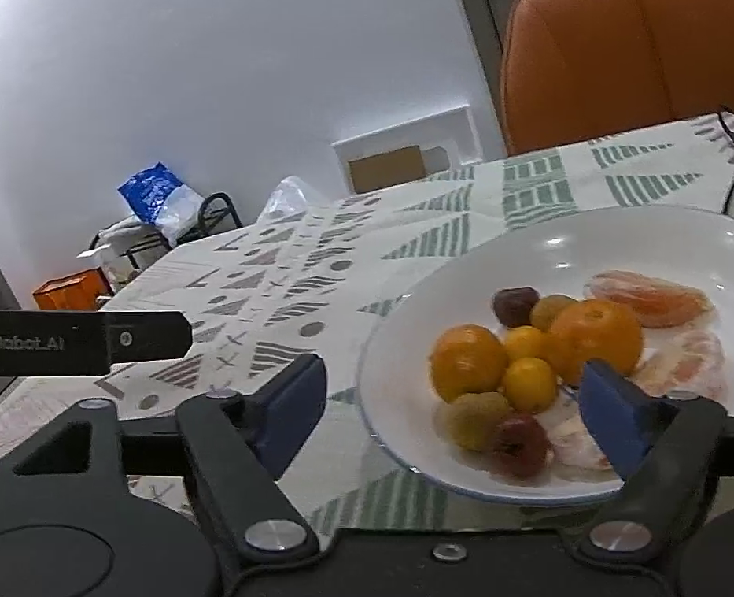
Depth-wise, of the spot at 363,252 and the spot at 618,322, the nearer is the spot at 618,322.
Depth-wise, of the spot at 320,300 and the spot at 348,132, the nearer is the spot at 320,300.
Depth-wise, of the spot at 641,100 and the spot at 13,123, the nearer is the spot at 641,100.
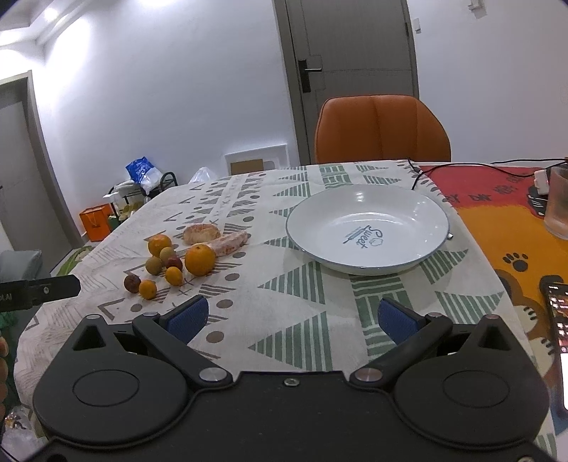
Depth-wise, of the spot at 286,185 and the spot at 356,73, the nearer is the spot at 286,185.
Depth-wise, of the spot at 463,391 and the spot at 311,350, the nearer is the spot at 463,391.
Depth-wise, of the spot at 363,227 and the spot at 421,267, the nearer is the spot at 421,267.
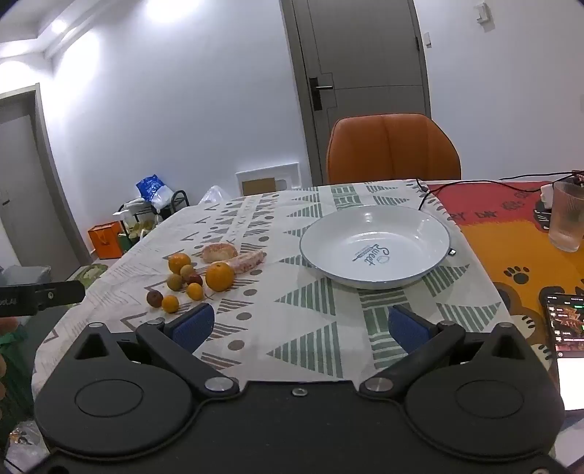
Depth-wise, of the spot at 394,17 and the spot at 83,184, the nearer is the spot at 394,17.
